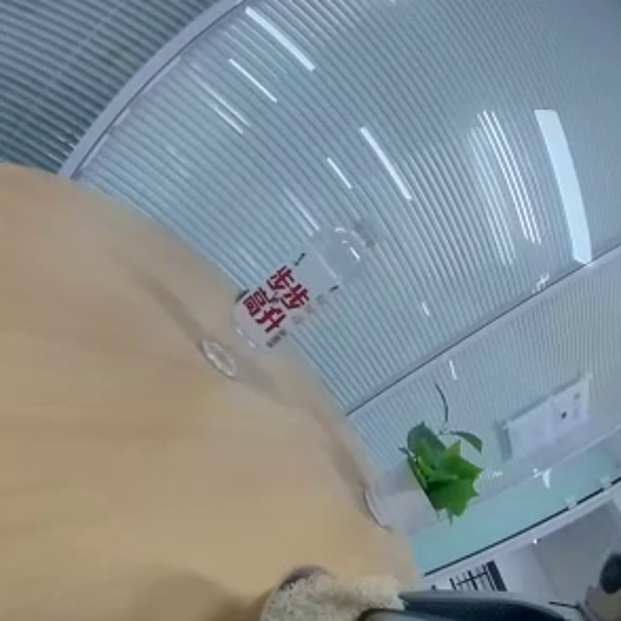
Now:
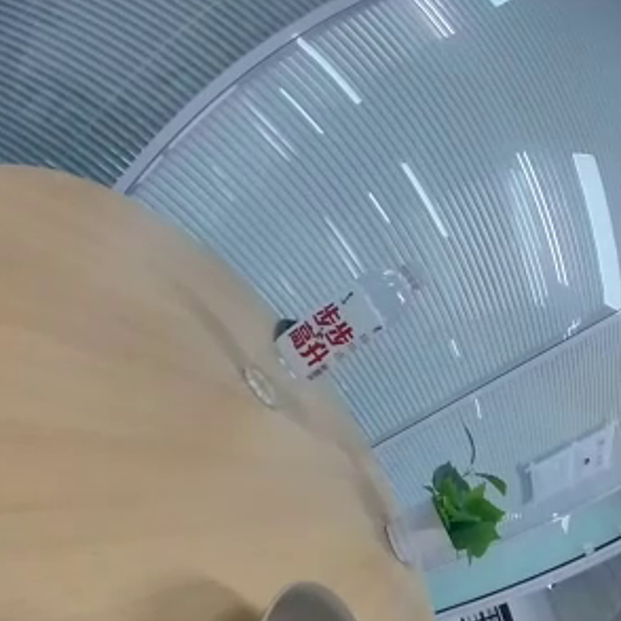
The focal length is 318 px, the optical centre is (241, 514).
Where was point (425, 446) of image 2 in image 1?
[399, 409]
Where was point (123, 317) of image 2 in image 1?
[67, 300]
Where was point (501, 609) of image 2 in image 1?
[489, 567]
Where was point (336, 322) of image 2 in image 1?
[290, 285]
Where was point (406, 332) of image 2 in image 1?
[372, 296]
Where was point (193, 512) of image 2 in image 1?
[149, 490]
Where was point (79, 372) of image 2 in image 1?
[19, 359]
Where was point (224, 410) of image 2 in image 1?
[181, 385]
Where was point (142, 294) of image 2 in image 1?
[87, 275]
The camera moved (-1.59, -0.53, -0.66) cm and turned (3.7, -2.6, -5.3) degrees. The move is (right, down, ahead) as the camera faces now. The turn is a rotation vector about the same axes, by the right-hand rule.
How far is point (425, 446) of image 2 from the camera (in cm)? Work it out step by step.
Same point in image 1: (399, 409)
Lens distortion: too large to triangulate
Depth: about 107.5 cm
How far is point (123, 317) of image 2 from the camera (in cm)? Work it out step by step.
Same point in image 1: (67, 300)
Lens distortion: too large to triangulate
Depth: about 23.2 cm
